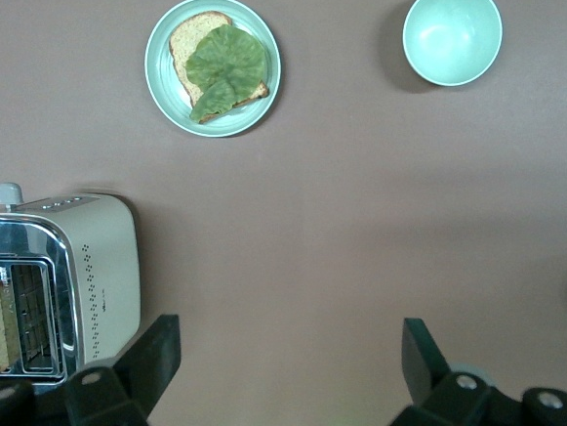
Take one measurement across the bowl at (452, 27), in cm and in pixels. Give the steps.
Real size ≈ 13.3 cm
Edges: (403, 33), (502, 33)
Size in the image = 502 − 403 = 99 px
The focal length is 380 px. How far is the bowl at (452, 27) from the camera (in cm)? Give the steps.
Depth = focal length × real size / size in the image = 380 × 13.3 / 99 = 51.1 cm
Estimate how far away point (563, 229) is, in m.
0.607
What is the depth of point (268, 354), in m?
0.647
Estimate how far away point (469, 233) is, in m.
0.609
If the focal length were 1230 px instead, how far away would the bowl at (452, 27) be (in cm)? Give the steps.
Depth = focal length × real size / size in the image = 1230 × 13.3 / 99 = 165.2 cm
